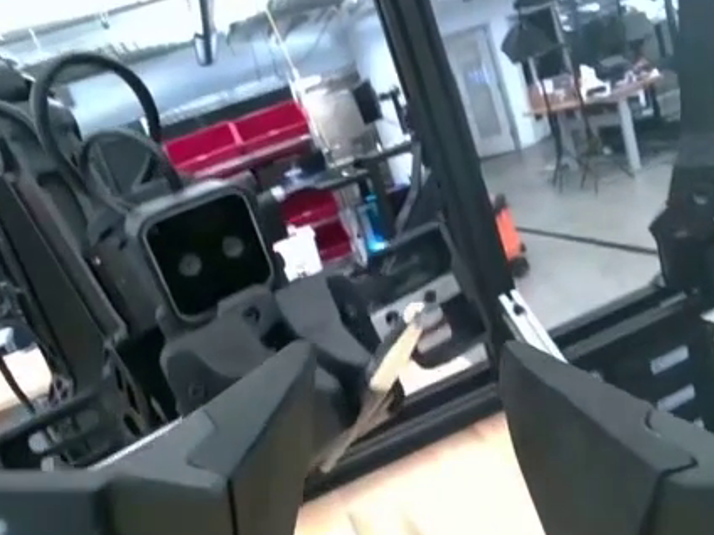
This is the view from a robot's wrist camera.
Operator: Report the depth difference of the spot at <711, 204> with respect to the spot at <192, 323>. Round it.
Robot: It's 0.3 m deeper.
Operator: Estimate the distance from the camera to the spot at <607, 29>. Round it.
Robot: I'd say 4.2 m.
Operator: Depth difference? the spot at <213, 133> vs. the spot at <553, 263>. Round it.
Robot: Approximately 0.6 m.
Operator: i need the depth for the spot at <635, 167>
Round it.
Robot: Depth: 4.2 m.
Operator: what is distance between the spot at <192, 323> and the spot at <213, 133>
Round it.
Robot: About 3.8 m, straight-line.
Operator: Where along the depth axis is the spot at <255, 98>, counting from the camera? Round it.
Robot: Close to 4.2 m.
